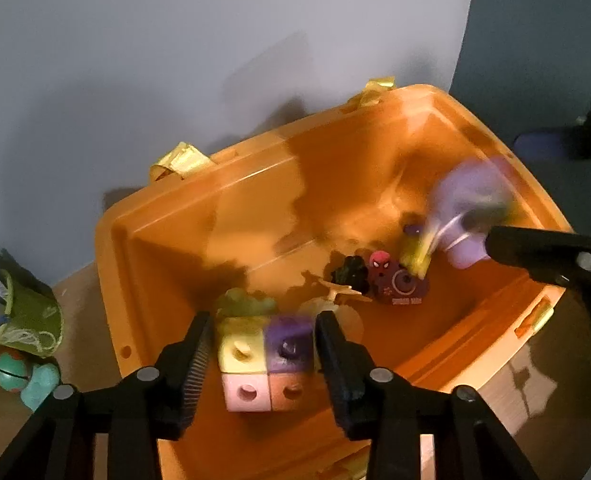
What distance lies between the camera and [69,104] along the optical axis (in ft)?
0.543

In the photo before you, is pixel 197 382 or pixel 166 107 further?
pixel 166 107

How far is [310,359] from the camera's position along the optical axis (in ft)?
0.348

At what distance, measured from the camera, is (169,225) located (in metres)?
0.180

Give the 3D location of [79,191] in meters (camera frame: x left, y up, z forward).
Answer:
(0.221, 0.050, 0.234)

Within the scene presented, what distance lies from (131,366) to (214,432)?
0.233 ft

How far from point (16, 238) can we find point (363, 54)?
1.543 feet

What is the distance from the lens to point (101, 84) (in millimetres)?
173

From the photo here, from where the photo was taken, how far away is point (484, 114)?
1.251 feet

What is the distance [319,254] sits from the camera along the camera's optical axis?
286 mm

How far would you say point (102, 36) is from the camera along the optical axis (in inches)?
5.56

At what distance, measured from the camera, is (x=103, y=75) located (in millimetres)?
168

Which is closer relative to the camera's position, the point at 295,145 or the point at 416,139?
the point at 295,145

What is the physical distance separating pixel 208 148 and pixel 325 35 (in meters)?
0.180

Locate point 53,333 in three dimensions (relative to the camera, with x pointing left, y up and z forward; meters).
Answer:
(0.281, -0.115, 0.237)

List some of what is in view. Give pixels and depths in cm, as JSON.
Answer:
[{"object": "block cube", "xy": [272, 362], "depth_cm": 10.6}, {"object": "pale wall", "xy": [168, 32], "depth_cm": 17.2}]

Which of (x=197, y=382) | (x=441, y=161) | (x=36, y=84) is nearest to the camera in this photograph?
(x=197, y=382)

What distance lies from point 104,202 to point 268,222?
18.8 centimetres
